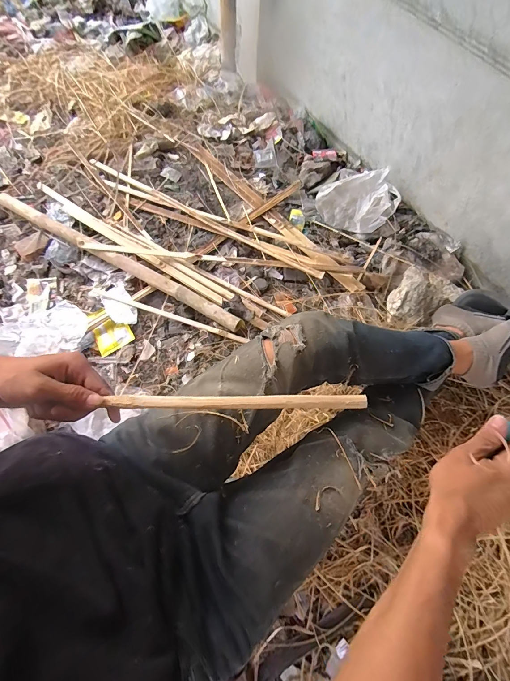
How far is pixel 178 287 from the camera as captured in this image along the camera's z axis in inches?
34.48

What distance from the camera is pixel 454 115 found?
79.5 cm

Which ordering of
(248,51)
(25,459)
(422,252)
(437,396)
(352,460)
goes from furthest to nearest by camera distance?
(248,51)
(422,252)
(437,396)
(352,460)
(25,459)

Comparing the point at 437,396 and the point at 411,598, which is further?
the point at 437,396

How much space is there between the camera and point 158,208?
104.1 cm

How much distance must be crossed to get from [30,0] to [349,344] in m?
2.138

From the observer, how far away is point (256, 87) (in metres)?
1.331

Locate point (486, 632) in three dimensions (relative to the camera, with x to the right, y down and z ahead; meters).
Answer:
(0.456, 0.574, 0.608)

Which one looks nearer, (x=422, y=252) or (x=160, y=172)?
(x=422, y=252)

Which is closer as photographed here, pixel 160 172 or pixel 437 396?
pixel 437 396

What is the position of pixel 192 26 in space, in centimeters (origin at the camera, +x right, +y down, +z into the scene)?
(-29.1, -146.5, 144.1)

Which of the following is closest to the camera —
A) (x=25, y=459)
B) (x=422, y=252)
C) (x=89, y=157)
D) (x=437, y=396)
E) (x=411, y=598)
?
(x=411, y=598)

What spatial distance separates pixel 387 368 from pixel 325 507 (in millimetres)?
286

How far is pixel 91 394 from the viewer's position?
355 mm

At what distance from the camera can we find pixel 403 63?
840 millimetres

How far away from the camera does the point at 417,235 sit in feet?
3.180

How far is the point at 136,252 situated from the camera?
0.924m

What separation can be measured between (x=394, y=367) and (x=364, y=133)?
0.864 m

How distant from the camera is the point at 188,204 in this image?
41.88 inches

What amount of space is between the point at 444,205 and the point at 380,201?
183 millimetres

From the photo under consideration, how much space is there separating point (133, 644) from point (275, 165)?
51.16 inches

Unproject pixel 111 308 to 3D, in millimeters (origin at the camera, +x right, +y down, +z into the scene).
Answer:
(-419, -95, 903)

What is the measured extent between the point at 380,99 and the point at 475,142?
33.2 cm
